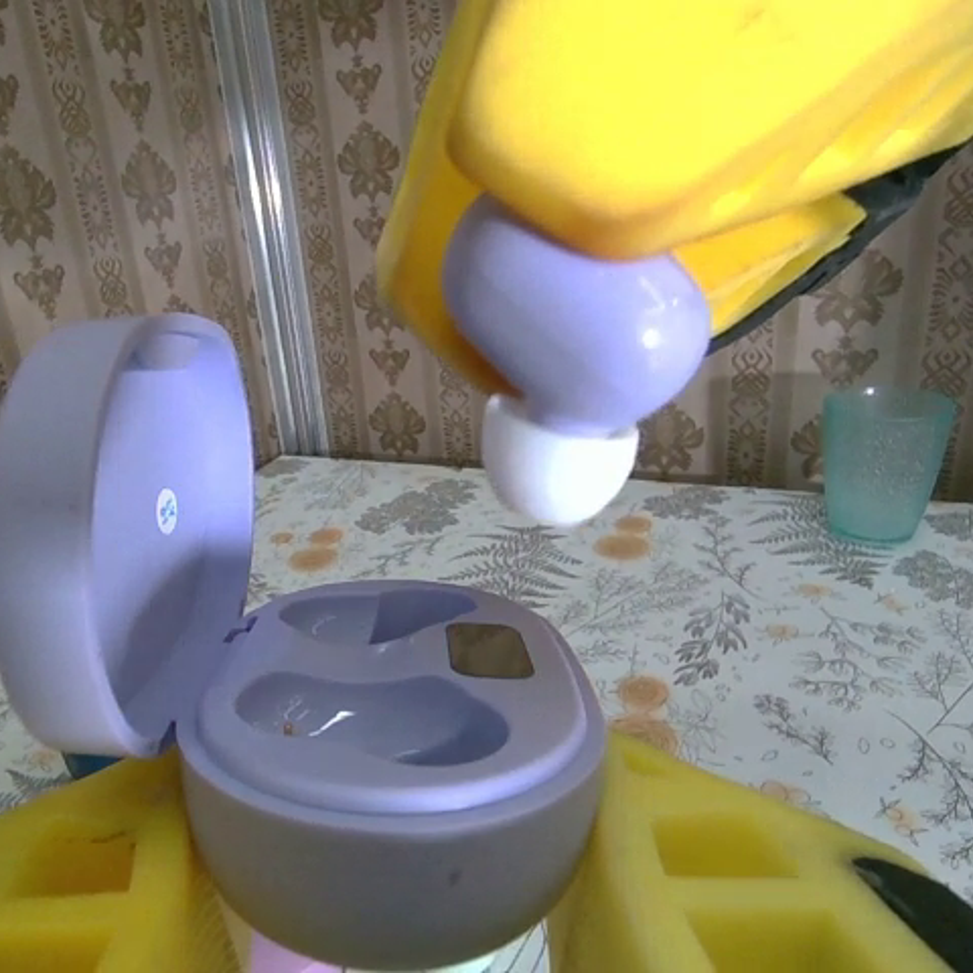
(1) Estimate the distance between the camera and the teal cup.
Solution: 20.6 inches
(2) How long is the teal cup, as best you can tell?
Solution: 4.4 inches
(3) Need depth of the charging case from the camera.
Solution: 2.3 inches
